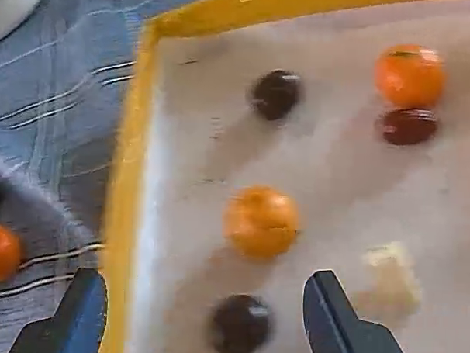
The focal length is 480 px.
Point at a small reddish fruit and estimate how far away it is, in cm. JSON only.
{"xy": [406, 127], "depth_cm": 22.6}
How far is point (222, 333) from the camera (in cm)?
19.2
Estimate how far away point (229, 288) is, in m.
0.224
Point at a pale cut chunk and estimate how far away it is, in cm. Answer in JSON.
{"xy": [392, 277], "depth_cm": 17.5}
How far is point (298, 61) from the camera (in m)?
0.289
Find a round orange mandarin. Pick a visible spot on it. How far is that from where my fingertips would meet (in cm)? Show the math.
Where the fingertips would meet: pixel (205, 287), depth ≈ 12.9 cm
Round orange mandarin: pixel (260, 220), depth ≈ 20.7 cm
Ahead = object depth − fingertip depth = 20.7 − 12.9 = 7.8 cm
Right of the fingertips ≈ 2.5 cm
Down from the fingertips ≈ -0.8 cm
Distance = √(ahead² + right² + down²) = √(7.8² + 2.5² + (-0.8)²) = 8.2 cm
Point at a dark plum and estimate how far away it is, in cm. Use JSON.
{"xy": [241, 325], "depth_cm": 19.1}
